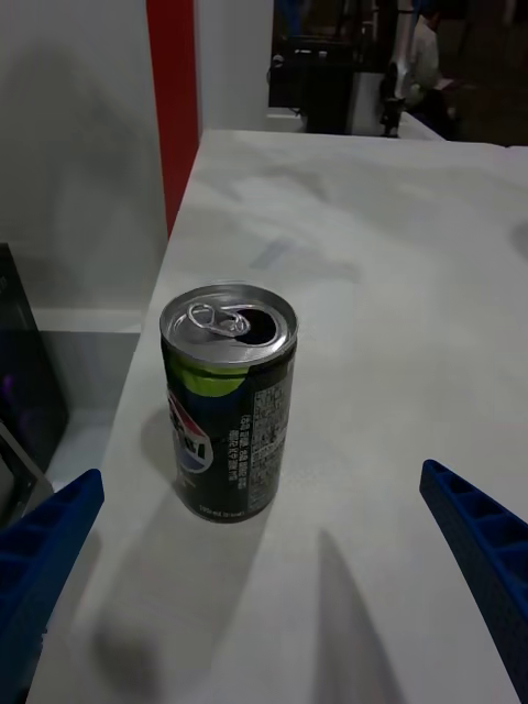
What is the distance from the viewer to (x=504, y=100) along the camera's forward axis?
4.019 meters

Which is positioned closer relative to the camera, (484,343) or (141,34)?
(484,343)

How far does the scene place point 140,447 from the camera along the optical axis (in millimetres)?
233

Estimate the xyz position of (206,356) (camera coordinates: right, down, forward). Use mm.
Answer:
(-18, 1, 145)

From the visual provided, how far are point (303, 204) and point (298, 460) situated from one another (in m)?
0.393

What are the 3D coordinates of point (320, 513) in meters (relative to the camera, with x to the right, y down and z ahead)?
(0.030, 0.078, 0.214)

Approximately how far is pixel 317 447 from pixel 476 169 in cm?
67.4

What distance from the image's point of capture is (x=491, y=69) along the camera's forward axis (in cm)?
433.1

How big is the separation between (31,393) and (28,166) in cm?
51.2

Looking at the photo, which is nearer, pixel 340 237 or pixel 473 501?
pixel 473 501

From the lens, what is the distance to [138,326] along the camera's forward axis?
1.117 m

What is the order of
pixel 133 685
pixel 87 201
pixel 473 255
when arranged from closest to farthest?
pixel 133 685 < pixel 473 255 < pixel 87 201

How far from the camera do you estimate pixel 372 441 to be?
0.832 feet

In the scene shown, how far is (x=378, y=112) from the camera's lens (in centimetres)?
234.6

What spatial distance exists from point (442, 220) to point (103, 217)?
2.530 feet

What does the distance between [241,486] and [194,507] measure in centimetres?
3.2

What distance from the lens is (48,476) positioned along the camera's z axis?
1121mm

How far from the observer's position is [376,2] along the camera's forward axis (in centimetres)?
212.2

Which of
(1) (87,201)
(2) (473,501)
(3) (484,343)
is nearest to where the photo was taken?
(2) (473,501)

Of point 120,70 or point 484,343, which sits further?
point 120,70

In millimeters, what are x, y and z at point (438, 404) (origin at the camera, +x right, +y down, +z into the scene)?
(117, 32, 282)

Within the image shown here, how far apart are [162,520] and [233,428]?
75 mm

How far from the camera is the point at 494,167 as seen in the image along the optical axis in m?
0.724
